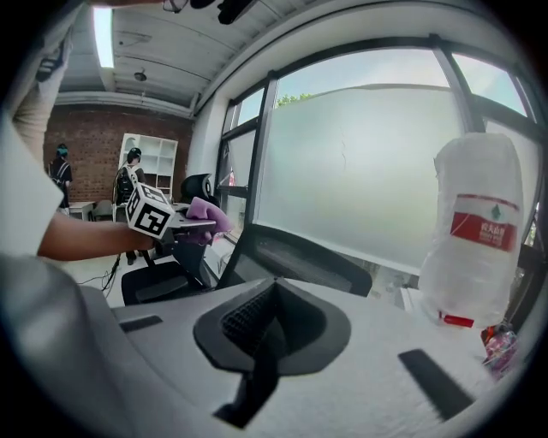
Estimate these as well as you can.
Question: Find the distance between pixel (387, 282) and the camera.
Answer: Its depth is about 0.77 metres.

Question: Need to know the nearer one: pixel (181, 253) or pixel (387, 195).
Answer: The closer one is pixel (387, 195).

Question: How far from the camera would you say pixel (219, 173) is?
Answer: 1.88 metres, roughly.

Question: How far away from the viewer does pixel (213, 166) sit?
Answer: It's about 1.85 metres away.

Question: Estimate the camera's range to pixel (225, 181).
Answer: I'd say 1.96 metres.

Question: What is the depth value of pixel (268, 176)?
Answer: That's 1.29 metres.

Question: Estimate, in the real 3D scene, the distance from pixel (387, 282) to pixel (268, 176).
Answer: I'd say 1.44 metres.

